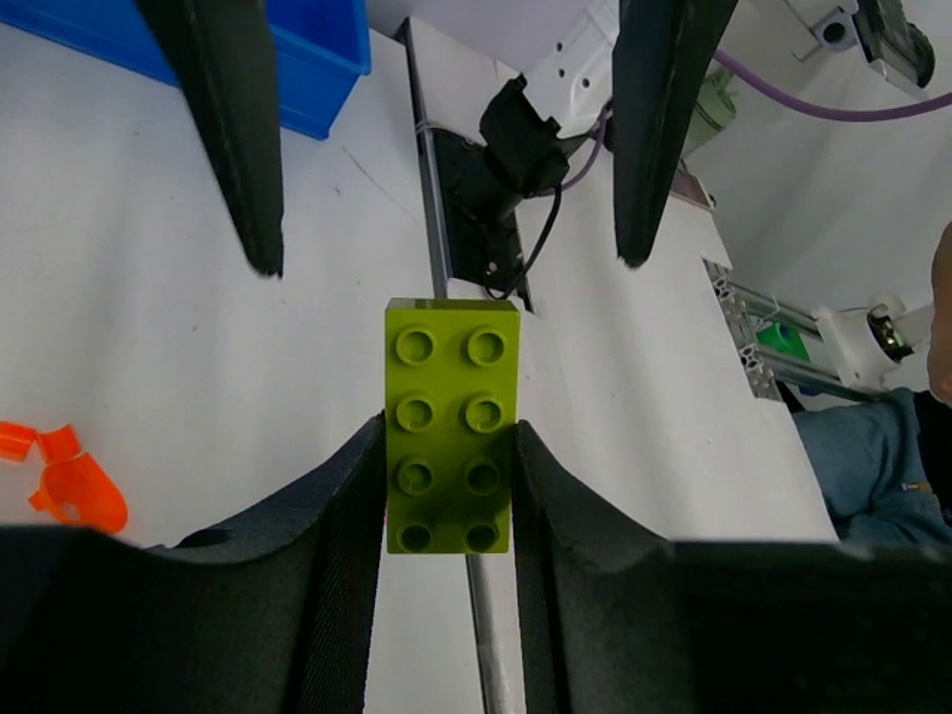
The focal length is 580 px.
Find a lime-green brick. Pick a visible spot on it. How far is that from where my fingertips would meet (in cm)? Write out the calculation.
Where the fingertips would meet: pixel (450, 429), depth ≈ 14.9 cm
Lime-green brick: pixel (451, 348), depth ≈ 13.4 cm
Forward = object depth - fingertip depth = 13.4 - 14.9 = -1.5 cm
Right of the fingertips ≈ 0.1 cm
Down from the fingertips ≈ -2.0 cm
Straight-line distance = √(forward² + right² + down²) = √((-1.5)² + 0.1² + (-2.0)²) = 2.5 cm
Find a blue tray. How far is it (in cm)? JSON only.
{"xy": [319, 85], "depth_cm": 47.6}
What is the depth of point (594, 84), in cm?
44.6
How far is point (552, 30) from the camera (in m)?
0.76
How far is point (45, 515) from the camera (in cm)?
28.9
